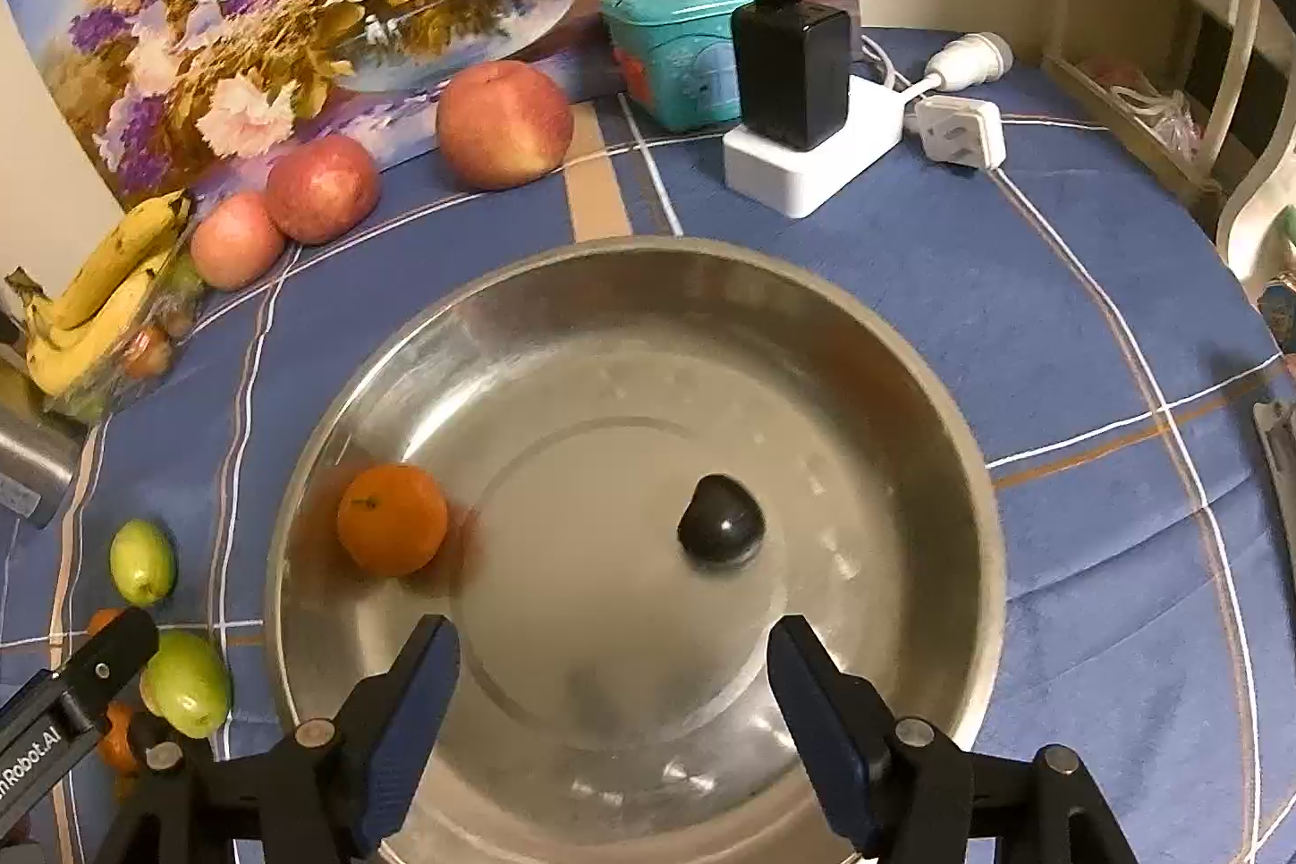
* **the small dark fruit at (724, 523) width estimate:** 24 mm.
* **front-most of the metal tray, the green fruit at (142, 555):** The metal tray.
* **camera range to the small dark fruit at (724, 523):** 155 mm.
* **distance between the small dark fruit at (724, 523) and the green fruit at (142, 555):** 269 mm.
